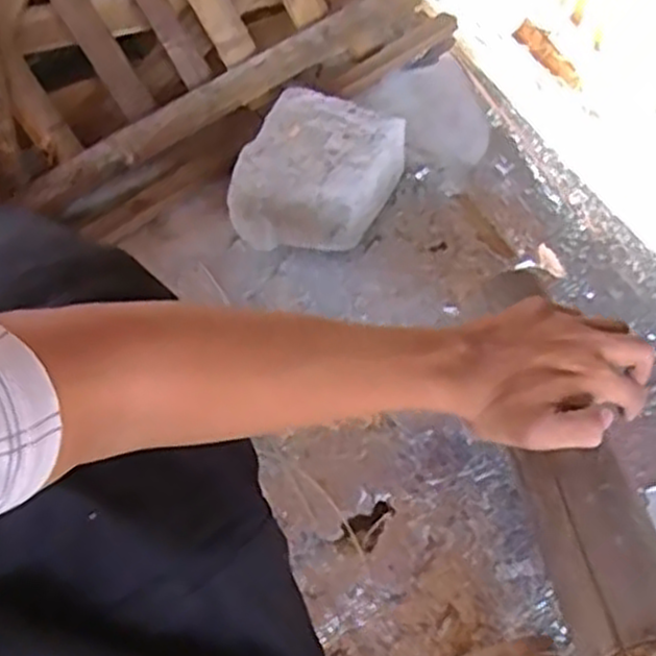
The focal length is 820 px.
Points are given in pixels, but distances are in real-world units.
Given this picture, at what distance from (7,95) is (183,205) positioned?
17.0cm

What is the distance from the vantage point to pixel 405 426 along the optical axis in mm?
641

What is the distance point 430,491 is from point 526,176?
327 millimetres

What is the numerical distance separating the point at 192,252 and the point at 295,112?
0.496 ft

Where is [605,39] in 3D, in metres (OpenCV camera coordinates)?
(0.576, -0.599, 1.702)

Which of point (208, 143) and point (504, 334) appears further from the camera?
point (208, 143)

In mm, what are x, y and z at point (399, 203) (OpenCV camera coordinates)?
(67, -115, 761)

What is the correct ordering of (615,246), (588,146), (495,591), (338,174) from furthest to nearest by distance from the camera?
(588,146) > (615,246) > (338,174) > (495,591)

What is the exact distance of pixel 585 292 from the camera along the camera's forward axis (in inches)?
27.57

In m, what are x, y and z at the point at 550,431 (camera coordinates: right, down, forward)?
(0.143, 0.067, 0.524)

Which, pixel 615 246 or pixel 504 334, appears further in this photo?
pixel 615 246

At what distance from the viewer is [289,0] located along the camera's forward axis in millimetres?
759

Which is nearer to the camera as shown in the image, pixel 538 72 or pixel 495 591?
pixel 495 591

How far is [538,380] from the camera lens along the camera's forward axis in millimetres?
542

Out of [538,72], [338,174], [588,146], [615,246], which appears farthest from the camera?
[538,72]

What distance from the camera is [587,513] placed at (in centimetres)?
49.6

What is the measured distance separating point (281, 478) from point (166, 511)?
21.4 centimetres

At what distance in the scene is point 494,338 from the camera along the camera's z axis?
559mm

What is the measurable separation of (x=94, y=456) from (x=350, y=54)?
1.907 feet

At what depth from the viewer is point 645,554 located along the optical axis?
1.538ft

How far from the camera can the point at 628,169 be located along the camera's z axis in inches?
53.89

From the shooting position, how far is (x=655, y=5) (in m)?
1.570

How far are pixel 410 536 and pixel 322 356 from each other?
22.1 cm
